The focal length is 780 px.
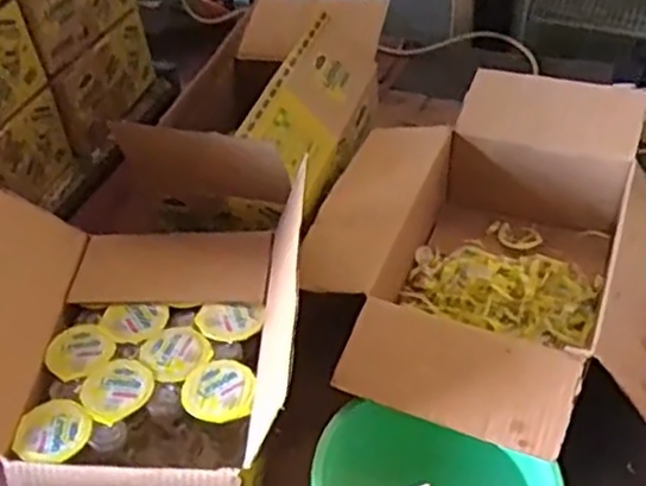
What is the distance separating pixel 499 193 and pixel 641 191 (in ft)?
0.588

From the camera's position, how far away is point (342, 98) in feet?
3.623

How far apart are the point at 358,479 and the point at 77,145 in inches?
28.45

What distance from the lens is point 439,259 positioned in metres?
1.032

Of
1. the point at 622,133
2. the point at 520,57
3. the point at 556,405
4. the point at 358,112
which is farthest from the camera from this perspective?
the point at 520,57

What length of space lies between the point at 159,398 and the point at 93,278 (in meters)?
0.205

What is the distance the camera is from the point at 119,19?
123.5 centimetres

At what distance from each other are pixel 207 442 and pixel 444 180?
481 millimetres

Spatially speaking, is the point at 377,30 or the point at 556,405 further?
the point at 377,30

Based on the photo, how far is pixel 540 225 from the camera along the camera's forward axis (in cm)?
110.8

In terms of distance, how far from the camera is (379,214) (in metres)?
0.956

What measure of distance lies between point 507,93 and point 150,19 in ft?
2.309

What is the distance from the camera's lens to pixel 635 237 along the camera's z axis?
36.70 inches

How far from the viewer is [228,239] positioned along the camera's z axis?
961 mm

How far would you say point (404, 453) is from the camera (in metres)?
0.768

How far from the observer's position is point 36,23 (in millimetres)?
1094

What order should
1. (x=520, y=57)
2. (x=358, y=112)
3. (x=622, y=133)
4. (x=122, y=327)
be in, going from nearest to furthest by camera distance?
(x=122, y=327) → (x=622, y=133) → (x=358, y=112) → (x=520, y=57)

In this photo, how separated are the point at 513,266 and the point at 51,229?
569mm

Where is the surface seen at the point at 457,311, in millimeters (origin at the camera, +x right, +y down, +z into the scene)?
(164, 85, 967)

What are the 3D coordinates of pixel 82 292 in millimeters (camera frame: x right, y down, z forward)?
(-278, 58, 893)

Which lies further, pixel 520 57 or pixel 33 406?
pixel 520 57

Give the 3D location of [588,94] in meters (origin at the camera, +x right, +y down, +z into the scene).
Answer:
(0.339, -0.189, 1.040)
